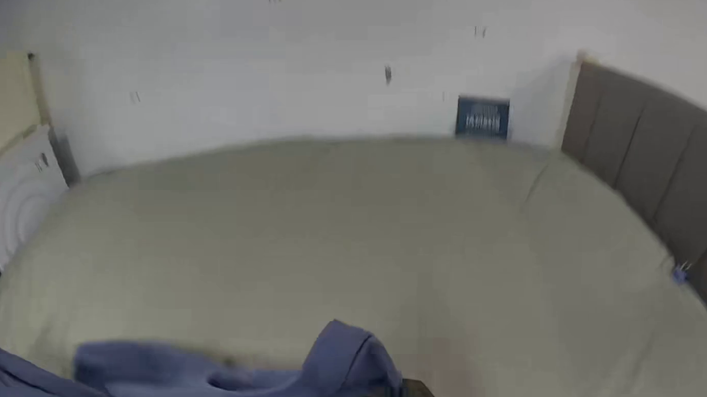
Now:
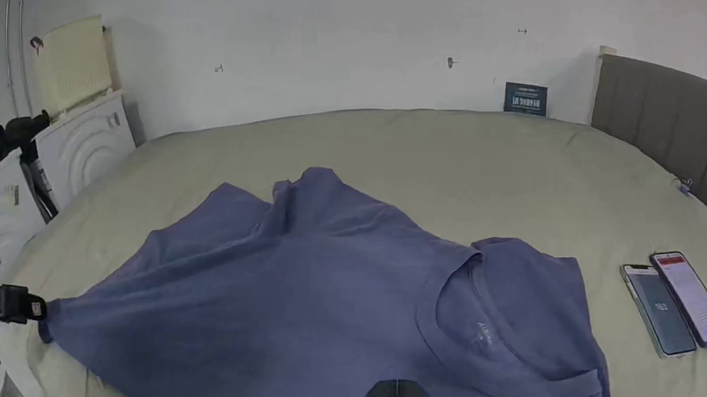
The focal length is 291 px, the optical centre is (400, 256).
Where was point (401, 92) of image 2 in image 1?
[332, 117]
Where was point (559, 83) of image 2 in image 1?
[525, 96]
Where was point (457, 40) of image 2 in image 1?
[396, 48]
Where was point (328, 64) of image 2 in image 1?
[248, 88]
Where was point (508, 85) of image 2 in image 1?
[461, 101]
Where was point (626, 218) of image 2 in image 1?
[584, 357]
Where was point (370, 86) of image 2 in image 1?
[296, 111]
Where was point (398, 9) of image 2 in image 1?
[324, 16]
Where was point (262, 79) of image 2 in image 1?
[181, 109]
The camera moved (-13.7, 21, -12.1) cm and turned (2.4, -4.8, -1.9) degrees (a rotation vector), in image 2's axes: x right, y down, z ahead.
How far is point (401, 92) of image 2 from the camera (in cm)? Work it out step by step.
Match in image 1: (332, 117)
Lens distortion: too large to triangulate
Estimated depth ≈ 101.5 cm
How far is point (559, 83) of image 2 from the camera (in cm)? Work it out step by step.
Match in image 1: (525, 96)
Lens distortion: too large to triangulate
Estimated depth ≈ 92.0 cm
